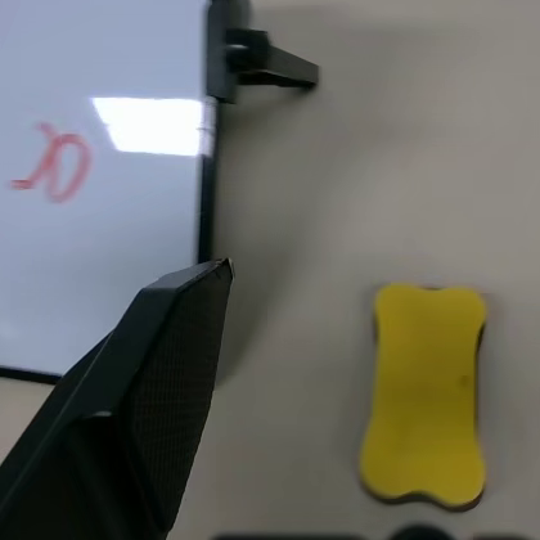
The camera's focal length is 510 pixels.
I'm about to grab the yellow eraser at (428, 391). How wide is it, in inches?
1.4 inches.
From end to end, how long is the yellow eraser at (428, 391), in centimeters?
7.1 centimeters.
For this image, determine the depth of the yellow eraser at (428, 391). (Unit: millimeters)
175 millimeters.
